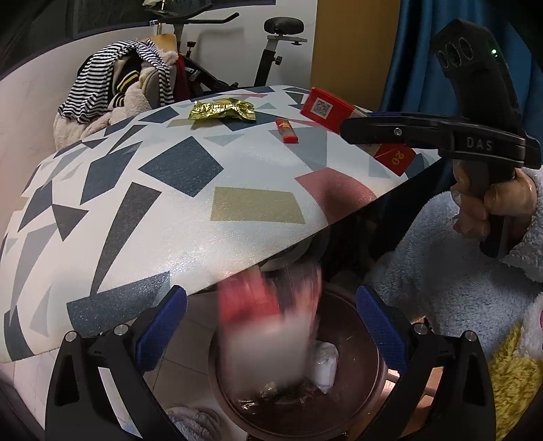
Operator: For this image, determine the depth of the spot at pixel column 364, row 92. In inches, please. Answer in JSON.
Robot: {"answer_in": 24.4}
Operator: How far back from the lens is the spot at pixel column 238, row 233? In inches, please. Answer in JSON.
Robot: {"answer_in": 7.1}
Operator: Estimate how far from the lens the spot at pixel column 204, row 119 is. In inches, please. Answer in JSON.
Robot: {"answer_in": 14.6}
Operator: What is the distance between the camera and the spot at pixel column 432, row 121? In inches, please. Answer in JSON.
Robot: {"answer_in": 3.3}
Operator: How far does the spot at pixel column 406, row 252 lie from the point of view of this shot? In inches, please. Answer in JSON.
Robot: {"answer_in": 12.7}
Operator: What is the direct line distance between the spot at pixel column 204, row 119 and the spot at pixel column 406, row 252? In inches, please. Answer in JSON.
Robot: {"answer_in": 18.4}
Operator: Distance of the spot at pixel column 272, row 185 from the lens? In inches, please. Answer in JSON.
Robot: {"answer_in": 8.8}
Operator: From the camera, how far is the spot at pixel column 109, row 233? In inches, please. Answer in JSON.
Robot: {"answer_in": 6.7}
